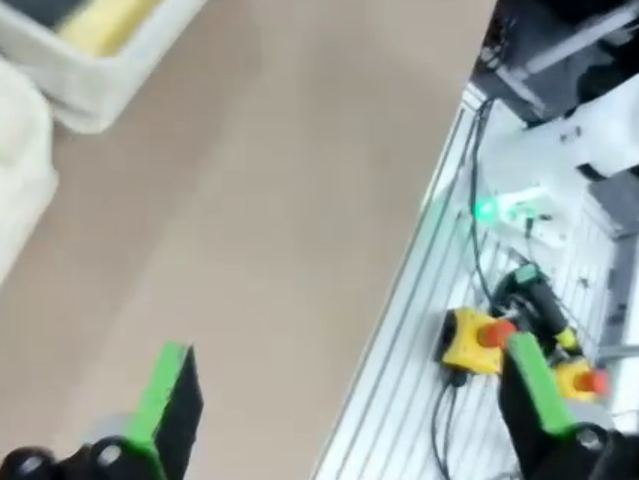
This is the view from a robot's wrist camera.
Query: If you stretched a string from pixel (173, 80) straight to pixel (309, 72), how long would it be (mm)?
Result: ~148mm
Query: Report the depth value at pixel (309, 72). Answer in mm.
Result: 550mm, roughly.
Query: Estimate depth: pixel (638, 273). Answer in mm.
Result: Approximately 954mm.
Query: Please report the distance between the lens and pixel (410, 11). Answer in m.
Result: Approximately 0.642m.
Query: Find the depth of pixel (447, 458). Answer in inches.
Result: That's 27.9in.
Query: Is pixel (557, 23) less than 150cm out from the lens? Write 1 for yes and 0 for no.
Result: 0
